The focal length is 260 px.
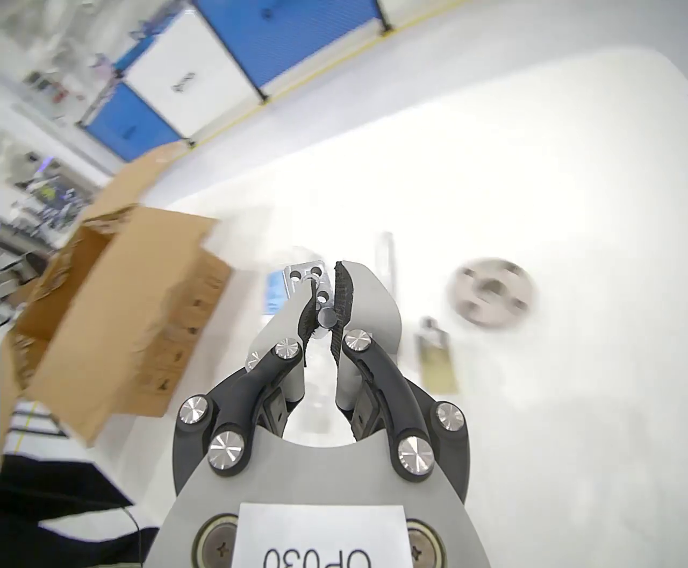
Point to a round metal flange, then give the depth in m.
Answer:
(492, 292), 0.200 m

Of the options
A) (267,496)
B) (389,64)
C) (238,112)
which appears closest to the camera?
(267,496)

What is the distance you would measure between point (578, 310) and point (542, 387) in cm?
6.3

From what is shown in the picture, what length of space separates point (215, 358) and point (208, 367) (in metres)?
0.015

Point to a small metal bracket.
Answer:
(306, 274)

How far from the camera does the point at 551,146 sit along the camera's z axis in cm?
24.4

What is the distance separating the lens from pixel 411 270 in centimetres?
26.2

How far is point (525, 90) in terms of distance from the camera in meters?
0.291

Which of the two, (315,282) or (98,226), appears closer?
(315,282)

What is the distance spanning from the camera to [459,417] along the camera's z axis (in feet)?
0.228

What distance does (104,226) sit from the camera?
0.400 m

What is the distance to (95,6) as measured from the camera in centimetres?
250.2

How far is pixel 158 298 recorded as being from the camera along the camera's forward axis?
0.782 ft

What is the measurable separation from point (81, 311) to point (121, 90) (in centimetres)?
417.1

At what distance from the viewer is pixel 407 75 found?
1.639 meters

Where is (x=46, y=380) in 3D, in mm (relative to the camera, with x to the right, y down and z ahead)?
(-272, 101, 237)

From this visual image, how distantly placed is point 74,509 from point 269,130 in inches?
105.74

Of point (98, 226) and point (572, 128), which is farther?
point (98, 226)

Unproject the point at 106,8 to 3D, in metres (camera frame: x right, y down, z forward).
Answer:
(-2.406, -2.925, 2.503)
